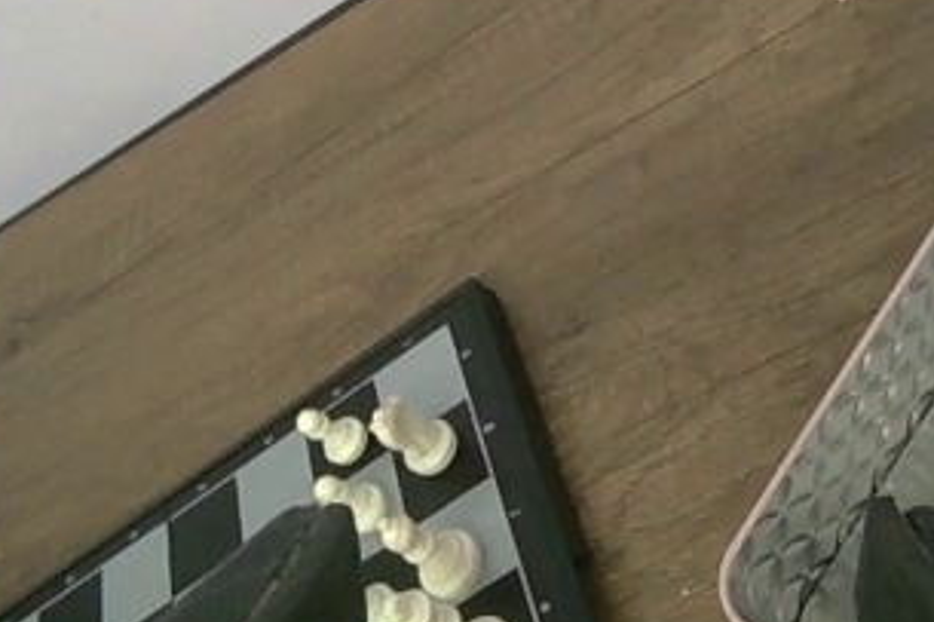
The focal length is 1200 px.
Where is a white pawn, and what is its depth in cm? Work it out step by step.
Location: (421, 439)
Opposite edges: (382, 404), (448, 463)
Size in pixels = sqrt((448 - 382)^2 + (463 - 404)^2) = 89 px
True size ≈ 2.8 cm
Depth = focal length * true size / size in pixels = 1200 * 2.8 / 89 = 37.8 cm
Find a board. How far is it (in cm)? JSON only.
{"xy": [448, 366], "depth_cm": 40.1}
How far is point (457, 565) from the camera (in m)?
0.345
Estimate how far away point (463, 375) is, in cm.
39.4
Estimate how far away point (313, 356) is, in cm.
46.3
